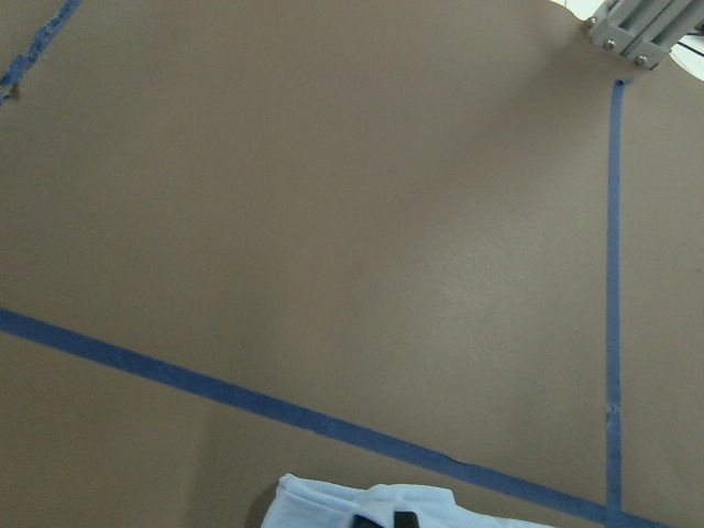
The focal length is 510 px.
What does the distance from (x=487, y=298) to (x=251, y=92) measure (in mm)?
202

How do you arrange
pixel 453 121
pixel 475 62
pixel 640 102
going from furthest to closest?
pixel 640 102 → pixel 475 62 → pixel 453 121

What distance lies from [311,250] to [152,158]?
0.11 m

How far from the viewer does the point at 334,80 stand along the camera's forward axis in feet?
1.17

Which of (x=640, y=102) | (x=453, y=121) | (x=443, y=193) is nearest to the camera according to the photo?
(x=443, y=193)

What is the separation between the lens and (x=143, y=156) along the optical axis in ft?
0.97

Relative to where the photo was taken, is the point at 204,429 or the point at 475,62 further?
the point at 475,62

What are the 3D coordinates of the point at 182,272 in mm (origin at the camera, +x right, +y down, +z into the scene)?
(-92, 3, 276)

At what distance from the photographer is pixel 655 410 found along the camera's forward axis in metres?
0.32

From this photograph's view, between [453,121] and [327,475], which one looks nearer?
[327,475]

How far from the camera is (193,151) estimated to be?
306 millimetres

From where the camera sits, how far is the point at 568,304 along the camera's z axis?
33.4 centimetres

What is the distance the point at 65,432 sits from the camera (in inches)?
9.15

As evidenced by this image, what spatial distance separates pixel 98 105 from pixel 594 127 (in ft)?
1.18

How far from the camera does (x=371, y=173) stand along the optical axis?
1.096 feet

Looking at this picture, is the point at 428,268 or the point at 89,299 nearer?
the point at 89,299

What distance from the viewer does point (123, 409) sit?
24.2 centimetres

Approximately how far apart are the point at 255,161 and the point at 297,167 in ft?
0.09

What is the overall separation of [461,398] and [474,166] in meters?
0.16

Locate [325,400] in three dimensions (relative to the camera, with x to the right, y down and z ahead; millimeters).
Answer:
(-14, 70, 268)

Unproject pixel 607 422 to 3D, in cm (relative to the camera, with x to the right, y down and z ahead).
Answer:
(15.3, 9.4, 30.7)

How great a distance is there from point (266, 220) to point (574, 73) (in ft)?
0.99

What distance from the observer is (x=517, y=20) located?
43.7 cm
